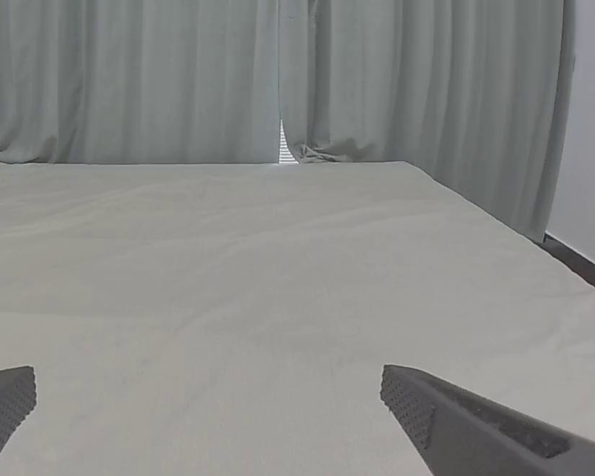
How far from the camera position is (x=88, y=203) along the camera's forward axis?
3.048ft

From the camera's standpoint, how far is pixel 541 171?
5.475ft

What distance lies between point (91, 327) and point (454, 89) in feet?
5.11

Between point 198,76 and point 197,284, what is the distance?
36.89 inches

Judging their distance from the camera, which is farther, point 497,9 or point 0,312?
point 497,9

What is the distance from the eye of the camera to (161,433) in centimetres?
37.4

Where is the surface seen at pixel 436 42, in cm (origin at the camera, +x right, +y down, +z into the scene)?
(58.9, -75.2, 137.3)

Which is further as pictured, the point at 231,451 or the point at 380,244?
the point at 380,244

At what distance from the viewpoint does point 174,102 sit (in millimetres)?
1308

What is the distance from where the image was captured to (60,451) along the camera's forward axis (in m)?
0.32

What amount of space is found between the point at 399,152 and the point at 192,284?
1209 mm

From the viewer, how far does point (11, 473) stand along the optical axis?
0.28 meters

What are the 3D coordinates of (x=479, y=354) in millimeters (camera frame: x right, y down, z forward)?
(267, 170, 534)

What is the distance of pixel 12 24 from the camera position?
0.99 metres

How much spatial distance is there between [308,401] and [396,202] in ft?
2.58

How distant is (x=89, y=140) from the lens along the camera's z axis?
1280 millimetres

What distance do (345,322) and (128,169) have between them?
1042 mm

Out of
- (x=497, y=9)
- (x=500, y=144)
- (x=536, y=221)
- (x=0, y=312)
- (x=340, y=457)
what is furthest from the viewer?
(x=536, y=221)

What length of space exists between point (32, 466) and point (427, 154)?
1650mm

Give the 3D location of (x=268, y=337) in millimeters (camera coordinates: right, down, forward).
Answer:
(-38, 144, 541)

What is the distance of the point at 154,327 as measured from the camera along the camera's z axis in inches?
20.79

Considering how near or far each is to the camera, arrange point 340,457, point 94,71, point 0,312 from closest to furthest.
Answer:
point 340,457 < point 0,312 < point 94,71

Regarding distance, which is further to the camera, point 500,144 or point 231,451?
point 500,144
